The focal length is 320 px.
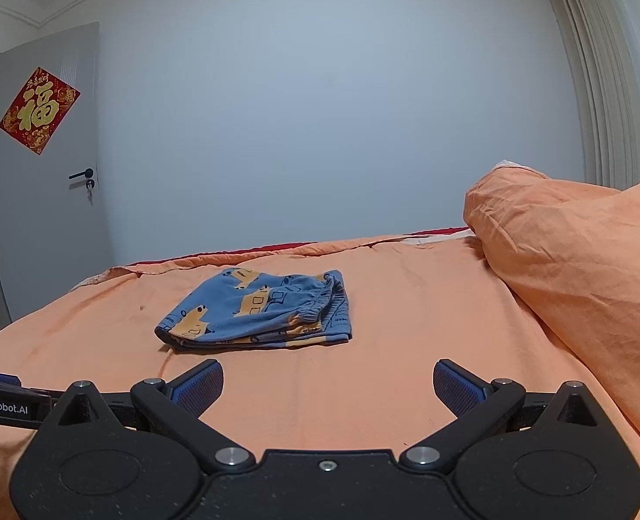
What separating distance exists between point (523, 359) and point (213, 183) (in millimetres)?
1657

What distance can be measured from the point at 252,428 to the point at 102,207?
193.1 cm

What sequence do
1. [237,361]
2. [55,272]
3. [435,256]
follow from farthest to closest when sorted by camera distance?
[55,272]
[435,256]
[237,361]

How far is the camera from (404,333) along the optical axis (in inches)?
13.70

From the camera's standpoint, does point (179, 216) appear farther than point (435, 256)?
Yes

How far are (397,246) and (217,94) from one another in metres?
1.390

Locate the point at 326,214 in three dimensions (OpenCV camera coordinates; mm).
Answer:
(35, -237, 1699)

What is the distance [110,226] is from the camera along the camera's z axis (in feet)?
5.453

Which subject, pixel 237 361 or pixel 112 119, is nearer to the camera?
pixel 237 361

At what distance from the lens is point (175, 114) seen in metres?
1.547

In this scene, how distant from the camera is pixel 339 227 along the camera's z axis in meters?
1.717

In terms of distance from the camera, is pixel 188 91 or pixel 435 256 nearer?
pixel 435 256

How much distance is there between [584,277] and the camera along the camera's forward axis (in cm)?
23.8

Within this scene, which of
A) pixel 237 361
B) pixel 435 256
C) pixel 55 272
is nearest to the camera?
pixel 237 361

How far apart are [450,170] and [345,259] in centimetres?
130.1

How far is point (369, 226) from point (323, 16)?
1252mm

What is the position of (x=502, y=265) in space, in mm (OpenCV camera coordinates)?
(270, 4, 430)

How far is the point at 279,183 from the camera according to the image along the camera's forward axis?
65.13 inches

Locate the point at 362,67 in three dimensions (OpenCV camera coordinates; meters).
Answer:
(0.221, -1.051, 1.536)

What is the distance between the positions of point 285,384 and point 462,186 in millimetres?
1727

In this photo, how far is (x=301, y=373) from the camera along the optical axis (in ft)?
0.964

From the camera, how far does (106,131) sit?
153.5 cm

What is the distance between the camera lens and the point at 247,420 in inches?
9.15
